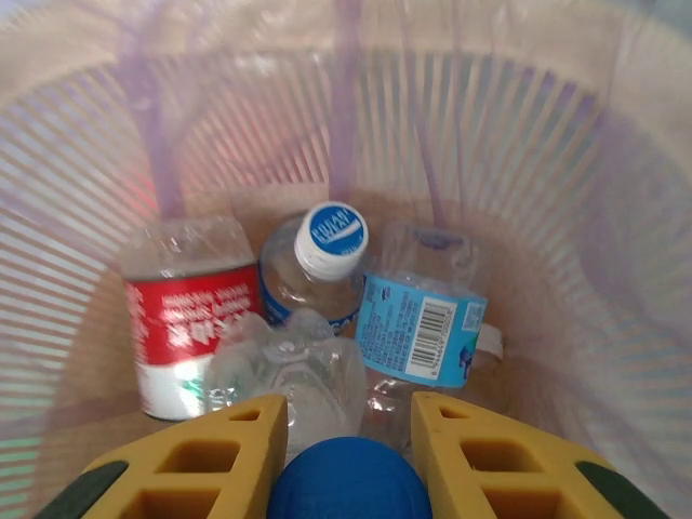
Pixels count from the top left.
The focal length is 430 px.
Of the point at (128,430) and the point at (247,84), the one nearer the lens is the point at (247,84).
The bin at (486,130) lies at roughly 14.8 centimetres from the camera.
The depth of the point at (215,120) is 16.6 centimetres.
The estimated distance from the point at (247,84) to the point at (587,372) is 16.3 centimetres.
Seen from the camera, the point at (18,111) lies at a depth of 14.5 centimetres.
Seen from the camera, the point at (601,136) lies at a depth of 12.1 centimetres.
